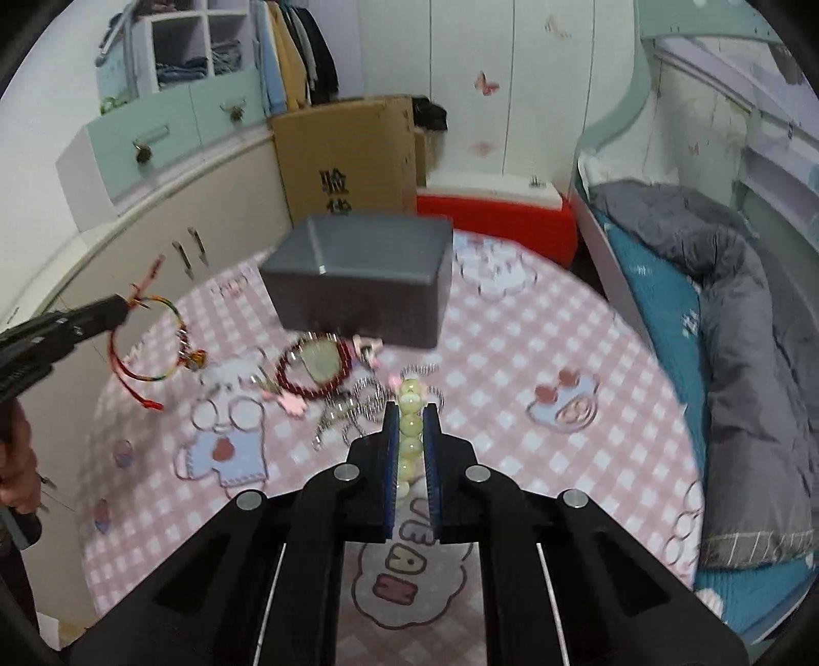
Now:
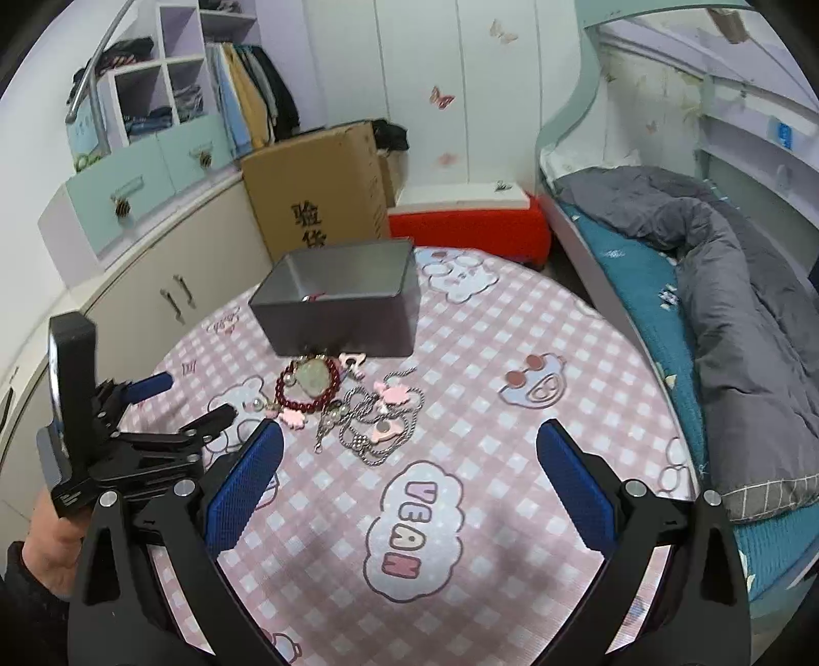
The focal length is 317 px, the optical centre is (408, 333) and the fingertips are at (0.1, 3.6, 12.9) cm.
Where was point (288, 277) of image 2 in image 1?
[308, 244]
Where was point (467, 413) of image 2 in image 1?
[489, 427]
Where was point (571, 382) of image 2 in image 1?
[603, 407]
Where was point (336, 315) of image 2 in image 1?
[354, 292]
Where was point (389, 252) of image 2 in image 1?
[425, 232]
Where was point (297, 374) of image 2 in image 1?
[303, 353]
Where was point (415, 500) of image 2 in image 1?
[420, 519]
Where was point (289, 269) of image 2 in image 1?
[309, 235]
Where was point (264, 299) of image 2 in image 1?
[278, 265]
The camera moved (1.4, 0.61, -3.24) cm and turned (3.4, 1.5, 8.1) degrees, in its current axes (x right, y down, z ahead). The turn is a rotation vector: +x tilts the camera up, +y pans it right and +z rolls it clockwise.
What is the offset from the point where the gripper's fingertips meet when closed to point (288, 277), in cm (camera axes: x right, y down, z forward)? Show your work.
In image 1: (308, 244)
Lens distortion: small
Corrected for the turn = (308, 244) rotated by (-3.4, -1.5, -8.1) degrees = (290, 279)
Shift in x = 290 − 288 = 2 px, too small to triangulate
Depth ≈ 32.8 cm
Right of the camera ≈ -13.2 cm
Down from the camera ≈ -6.1 cm
Offset = (right, down, depth) − fingertips = (-13.2, -6.1, 32.8) − (0.1, 3.6, 12.9) = (-13.3, -9.7, 19.9) cm
Is that point where the fingertips would close? no
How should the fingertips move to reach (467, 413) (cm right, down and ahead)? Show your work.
In image 1: (489, 427)
Lens distortion: too large to triangulate
Depth ≈ 23.0 cm
Right of the camera ≈ 4.4 cm
Down from the camera ≈ 6.0 cm
Offset = (right, down, depth) − fingertips = (4.4, 6.0, 23.0) − (0.1, 3.6, 12.9) = (4.3, 2.4, 10.1) cm
Is that point where the fingertips would close? no
